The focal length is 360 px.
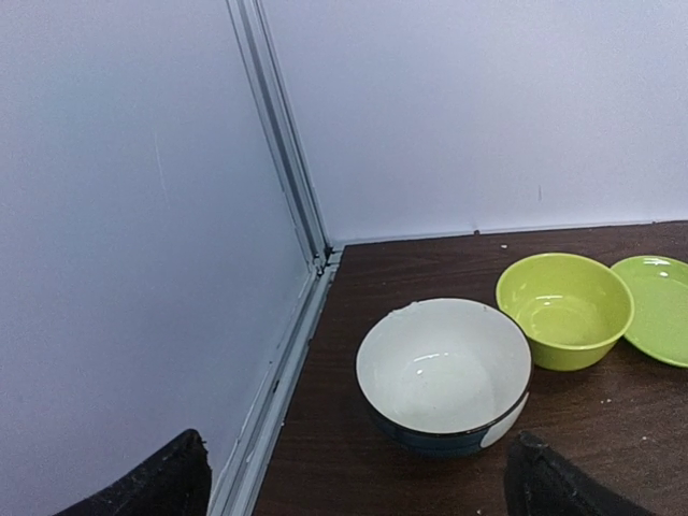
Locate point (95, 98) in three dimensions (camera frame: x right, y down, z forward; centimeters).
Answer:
(-16.7, -11.0, 17.6)

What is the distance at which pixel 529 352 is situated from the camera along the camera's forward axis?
0.201 meters

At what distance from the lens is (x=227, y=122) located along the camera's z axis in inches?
13.00

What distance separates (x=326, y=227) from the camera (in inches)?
20.26

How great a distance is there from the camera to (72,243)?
0.544ft

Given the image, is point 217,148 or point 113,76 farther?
point 217,148

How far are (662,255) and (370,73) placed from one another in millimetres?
408

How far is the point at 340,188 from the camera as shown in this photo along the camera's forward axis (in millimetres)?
475

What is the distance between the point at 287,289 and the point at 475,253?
0.752 ft

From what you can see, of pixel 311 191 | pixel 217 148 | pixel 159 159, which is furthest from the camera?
pixel 311 191

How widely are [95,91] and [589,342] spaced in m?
0.407

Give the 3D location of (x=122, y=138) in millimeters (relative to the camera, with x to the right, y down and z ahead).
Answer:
(-158, -89, 202)

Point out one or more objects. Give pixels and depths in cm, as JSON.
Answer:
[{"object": "white bowl", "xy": [443, 377], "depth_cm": 25.4}, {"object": "green bowl", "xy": [563, 309], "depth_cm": 28.2}, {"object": "frame rails", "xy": [282, 161], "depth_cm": 43.9}]

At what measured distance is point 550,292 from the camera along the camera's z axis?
11.49 inches

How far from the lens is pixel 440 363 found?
0.852 ft

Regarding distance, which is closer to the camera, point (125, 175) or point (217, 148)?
point (125, 175)

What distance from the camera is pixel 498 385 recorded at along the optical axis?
0.233m

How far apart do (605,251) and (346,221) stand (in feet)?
1.123
